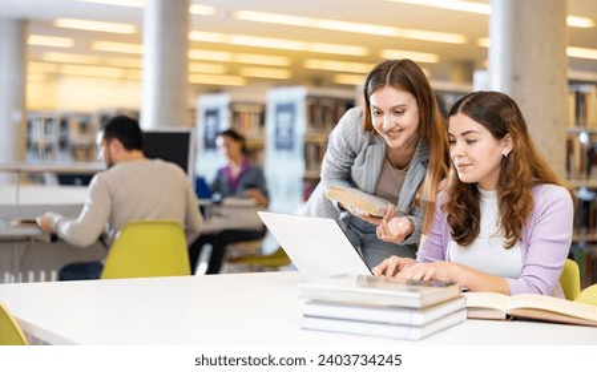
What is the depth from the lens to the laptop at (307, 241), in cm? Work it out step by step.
Opposite edges: (258, 212), (370, 274)
True size parallel to the image plane ≈ 30.3 cm
Size in the image = √((370 - 258)² + (274 - 212)²) = 128 px
Focal length ≈ 870 px
Depth = focal length · true size / size in the image = 870 · 30.3 / 128 = 205.9 cm
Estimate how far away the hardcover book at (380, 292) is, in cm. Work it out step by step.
Opposite edges: (299, 284), (457, 297)
True size parallel to the image plane ≈ 28.0 cm
Size in the image = √((457 - 299)² + (297 - 284)²) = 159 px
Depth = focal length · true size / size in the image = 870 · 28.0 / 159 = 153.2 cm
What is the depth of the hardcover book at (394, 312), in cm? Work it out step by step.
Opposite edges: (302, 313), (465, 308)
True size parallel to the image plane ≈ 28.7 cm
Size in the image = √((465 - 302)² + (313 - 308)²) = 163 px
Depth = focal length · true size / size in the image = 870 · 28.7 / 163 = 153.2 cm
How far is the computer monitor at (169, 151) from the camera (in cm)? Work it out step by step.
Opposite edges: (192, 129), (192, 182)
True size parallel to the image plane ≈ 30.1 cm
Size in the image = 182 - 129 = 53 px
Depth = focal length · true size / size in the image = 870 · 30.1 / 53 = 494.1 cm
